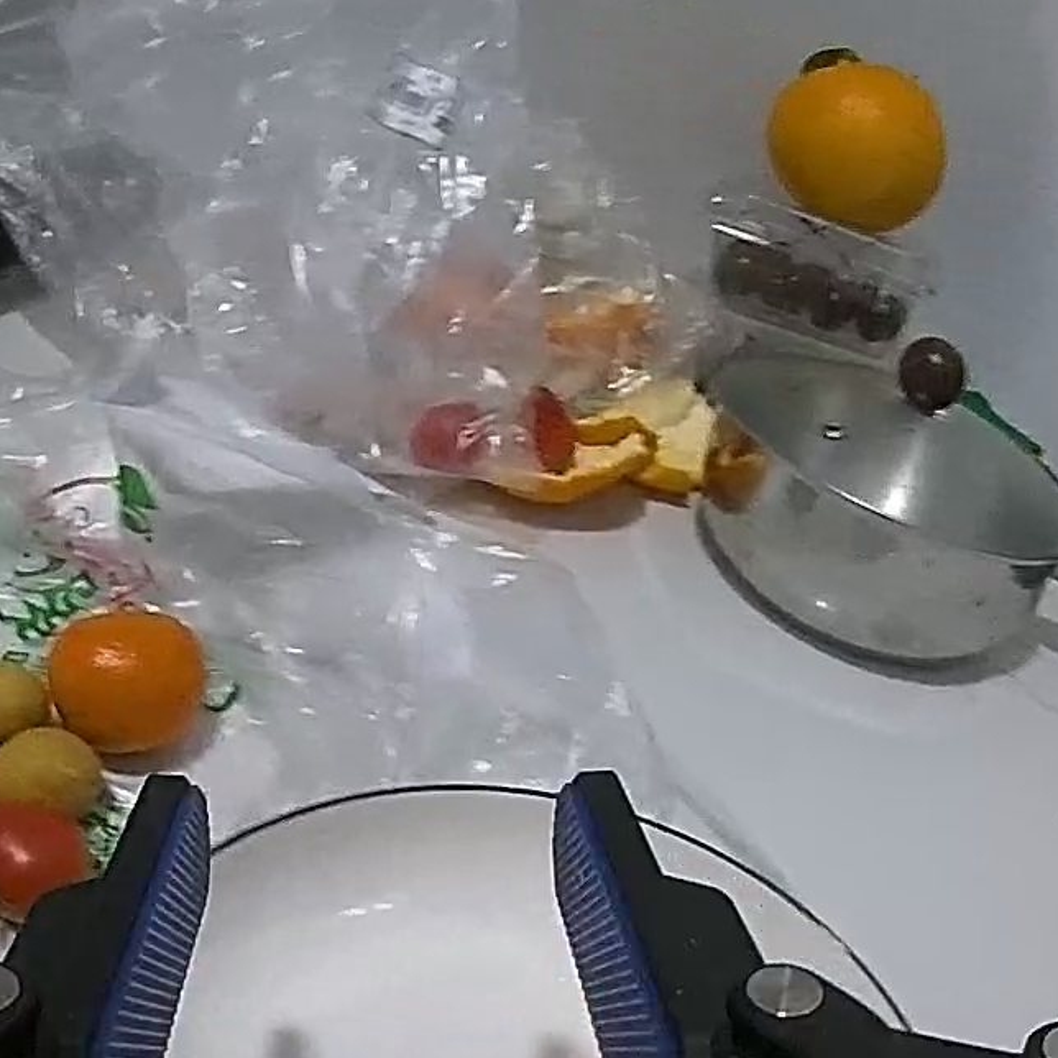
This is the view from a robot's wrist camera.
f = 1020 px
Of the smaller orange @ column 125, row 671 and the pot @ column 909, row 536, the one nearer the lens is the smaller orange.
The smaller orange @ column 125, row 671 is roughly 40 millimeters across.
